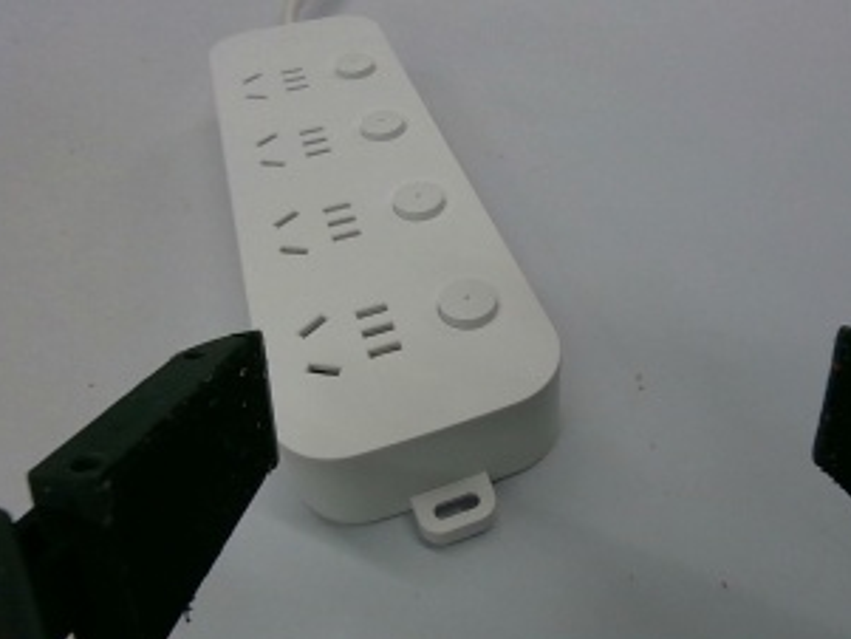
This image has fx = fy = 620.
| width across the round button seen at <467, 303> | 0.5 inches |
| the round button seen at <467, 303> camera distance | 5.8 inches |
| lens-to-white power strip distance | 5.8 inches |
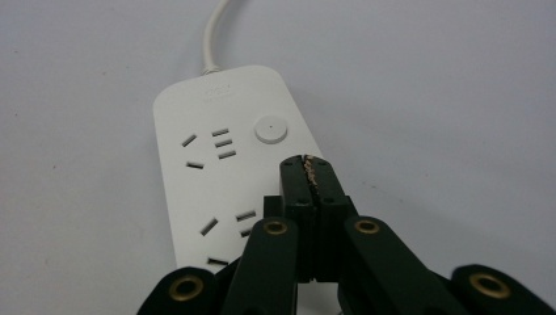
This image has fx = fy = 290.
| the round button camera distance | 5.0 inches |
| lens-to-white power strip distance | 5.1 inches |
